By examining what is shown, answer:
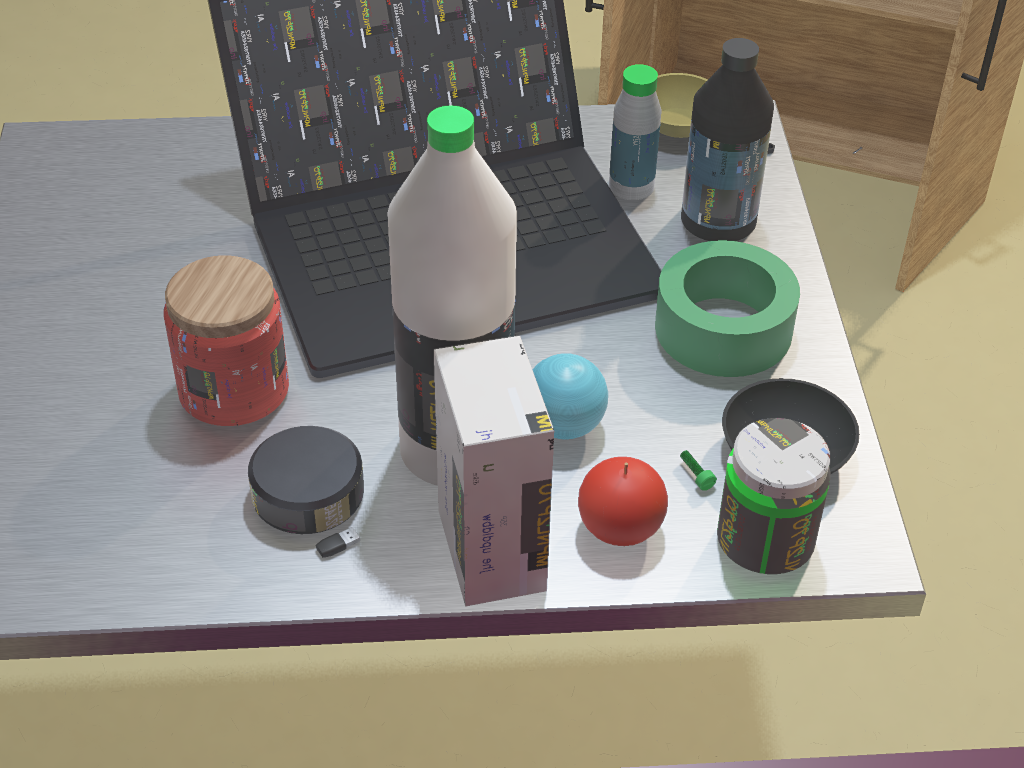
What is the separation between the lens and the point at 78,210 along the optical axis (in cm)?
148.9

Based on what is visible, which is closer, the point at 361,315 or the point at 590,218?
the point at 361,315

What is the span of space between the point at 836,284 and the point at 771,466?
1536 mm

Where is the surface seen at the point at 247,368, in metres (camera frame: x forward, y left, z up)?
(1.258, 0.201, 0.012)

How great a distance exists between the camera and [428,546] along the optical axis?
1.220 metres

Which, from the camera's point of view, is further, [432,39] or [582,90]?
[582,90]

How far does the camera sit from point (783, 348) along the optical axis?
1355mm

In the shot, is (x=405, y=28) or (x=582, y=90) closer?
(x=405, y=28)

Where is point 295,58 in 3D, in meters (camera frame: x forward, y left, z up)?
(1.448, 0.190, 0.285)

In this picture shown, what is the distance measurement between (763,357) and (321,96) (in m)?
0.456

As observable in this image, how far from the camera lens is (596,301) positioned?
1394 millimetres

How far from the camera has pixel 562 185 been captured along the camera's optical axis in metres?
1.503

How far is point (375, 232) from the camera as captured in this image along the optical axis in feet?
4.765

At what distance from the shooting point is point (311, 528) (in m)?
1.217

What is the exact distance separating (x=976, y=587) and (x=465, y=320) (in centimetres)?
128.8

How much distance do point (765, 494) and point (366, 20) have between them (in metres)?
0.591

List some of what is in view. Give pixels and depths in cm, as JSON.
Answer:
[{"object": "can", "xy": [306, 479], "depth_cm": 121.8}, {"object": "jar", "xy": [774, 496], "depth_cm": 114.3}]

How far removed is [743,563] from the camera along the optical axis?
47.20 inches
